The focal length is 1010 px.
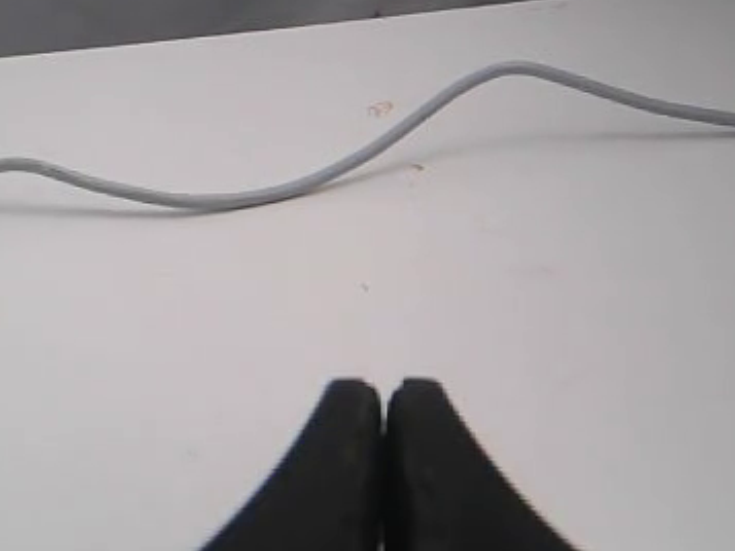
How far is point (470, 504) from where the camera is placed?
8.8 centimetres

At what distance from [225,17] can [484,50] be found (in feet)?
1.358

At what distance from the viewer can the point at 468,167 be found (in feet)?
1.683

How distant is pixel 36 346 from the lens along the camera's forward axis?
426mm

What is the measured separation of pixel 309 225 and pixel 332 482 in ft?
1.292

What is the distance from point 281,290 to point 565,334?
123 millimetres

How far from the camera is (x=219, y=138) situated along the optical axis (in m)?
0.560

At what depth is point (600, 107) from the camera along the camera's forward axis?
1.816 feet

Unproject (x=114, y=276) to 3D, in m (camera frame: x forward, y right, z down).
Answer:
(0.461, -0.115, 0.000)

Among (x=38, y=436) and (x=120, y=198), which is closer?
(x=38, y=436)

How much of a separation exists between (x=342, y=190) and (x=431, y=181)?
0.045 metres

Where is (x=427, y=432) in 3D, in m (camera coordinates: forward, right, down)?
(0.102, 0.006, 0.016)

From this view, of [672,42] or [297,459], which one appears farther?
[672,42]

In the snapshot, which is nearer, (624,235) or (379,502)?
(379,502)

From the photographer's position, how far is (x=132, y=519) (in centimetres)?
34.9

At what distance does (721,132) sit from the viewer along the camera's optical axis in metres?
0.522

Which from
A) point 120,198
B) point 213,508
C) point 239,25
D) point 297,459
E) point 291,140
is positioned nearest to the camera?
point 297,459

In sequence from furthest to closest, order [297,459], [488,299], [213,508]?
[488,299]
[213,508]
[297,459]

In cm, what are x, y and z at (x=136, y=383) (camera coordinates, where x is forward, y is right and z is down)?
(40.3, -9.1, 4.2)

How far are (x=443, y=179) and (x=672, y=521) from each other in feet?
0.733

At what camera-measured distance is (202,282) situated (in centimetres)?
45.3

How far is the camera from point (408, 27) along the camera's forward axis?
0.659m

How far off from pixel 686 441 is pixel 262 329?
0.171m
